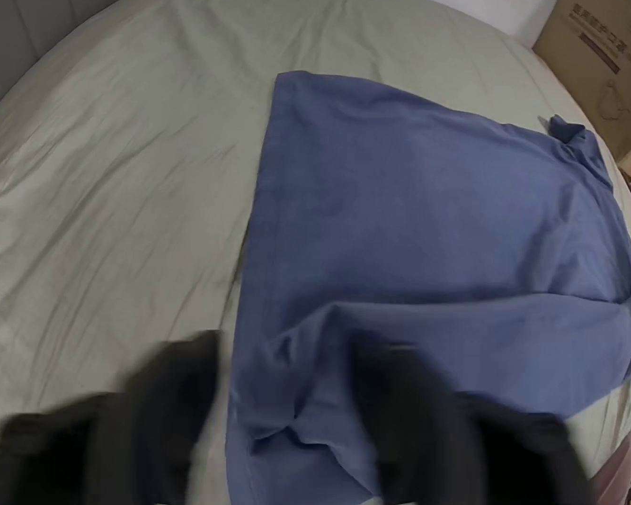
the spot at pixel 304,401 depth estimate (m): 0.142
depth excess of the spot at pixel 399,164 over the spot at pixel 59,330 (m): 0.094
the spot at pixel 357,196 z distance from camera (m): 0.201
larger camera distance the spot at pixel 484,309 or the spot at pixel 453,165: spot at pixel 453,165
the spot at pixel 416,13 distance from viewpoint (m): 0.433
